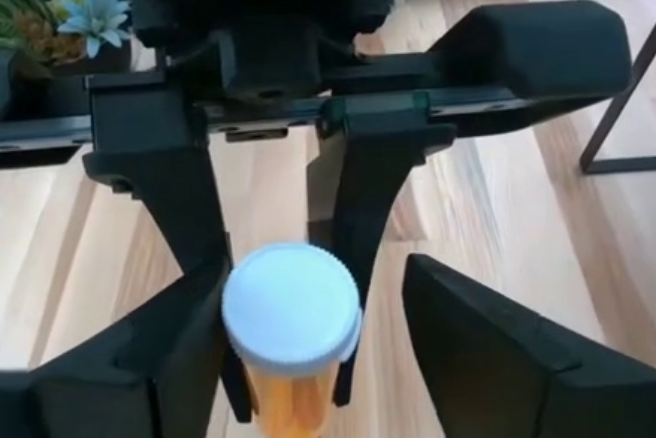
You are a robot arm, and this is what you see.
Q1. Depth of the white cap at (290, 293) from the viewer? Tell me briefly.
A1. Approximately 3.7 in.

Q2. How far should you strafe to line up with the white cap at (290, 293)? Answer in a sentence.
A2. My estimate is 0.3 in left.

